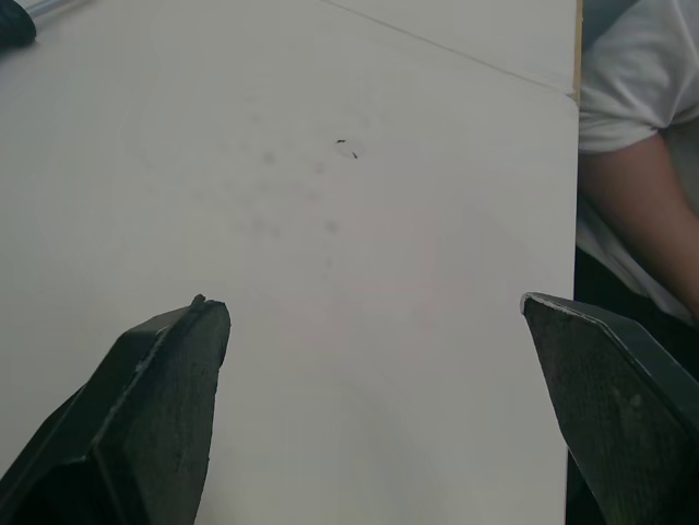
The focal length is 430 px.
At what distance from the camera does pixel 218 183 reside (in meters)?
0.213

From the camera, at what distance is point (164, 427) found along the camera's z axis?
6.4 centimetres

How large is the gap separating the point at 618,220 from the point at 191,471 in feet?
1.714

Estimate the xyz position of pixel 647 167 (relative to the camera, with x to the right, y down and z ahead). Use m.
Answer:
(0.315, -0.102, 0.454)

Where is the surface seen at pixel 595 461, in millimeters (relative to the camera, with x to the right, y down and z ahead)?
(42, 34, 73)

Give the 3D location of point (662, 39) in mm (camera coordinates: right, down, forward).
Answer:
(288, -207, 394)

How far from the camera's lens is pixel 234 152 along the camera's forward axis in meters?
0.224

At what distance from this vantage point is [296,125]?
0.797 feet

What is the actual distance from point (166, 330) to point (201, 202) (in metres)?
0.145

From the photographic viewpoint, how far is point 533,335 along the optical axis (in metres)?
0.100

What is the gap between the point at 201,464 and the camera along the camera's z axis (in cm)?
7.8

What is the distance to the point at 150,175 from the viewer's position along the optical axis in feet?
0.676

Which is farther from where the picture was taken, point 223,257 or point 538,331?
point 223,257

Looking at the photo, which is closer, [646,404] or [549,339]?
[646,404]

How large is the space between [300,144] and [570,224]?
16.6 centimetres

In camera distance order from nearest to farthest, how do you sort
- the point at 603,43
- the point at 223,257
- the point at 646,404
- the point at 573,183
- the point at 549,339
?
the point at 646,404 < the point at 549,339 < the point at 223,257 < the point at 573,183 < the point at 603,43

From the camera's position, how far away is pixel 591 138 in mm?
454

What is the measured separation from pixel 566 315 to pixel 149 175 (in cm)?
19.3

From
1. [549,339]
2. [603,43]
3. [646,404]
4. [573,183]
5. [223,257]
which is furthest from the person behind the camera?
[603,43]

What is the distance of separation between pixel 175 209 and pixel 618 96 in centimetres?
44.2

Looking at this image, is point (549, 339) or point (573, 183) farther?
point (573, 183)

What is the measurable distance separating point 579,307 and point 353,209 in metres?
0.152

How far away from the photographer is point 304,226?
212 mm
